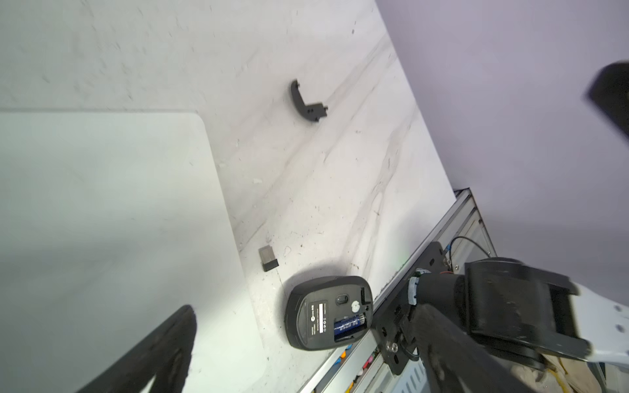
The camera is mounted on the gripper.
A shout from the camera bounces off each object. Which of the laptop or the wireless mouse receiver sends its echo back slower?
A: the wireless mouse receiver B: the laptop
A
A person stands across from the camera looking straight at it. To that person, is the laptop on the right or left side of the upturned mouse?
A: right B: left
A
In a horizontally mirrored copy of this shot, the laptop sits on which side of the upturned mouse, right or left?
A: right B: left
A
Which would a tape measure from the camera show a smaller reading for, the wireless mouse receiver or the laptop?
A: the laptop B: the wireless mouse receiver
A
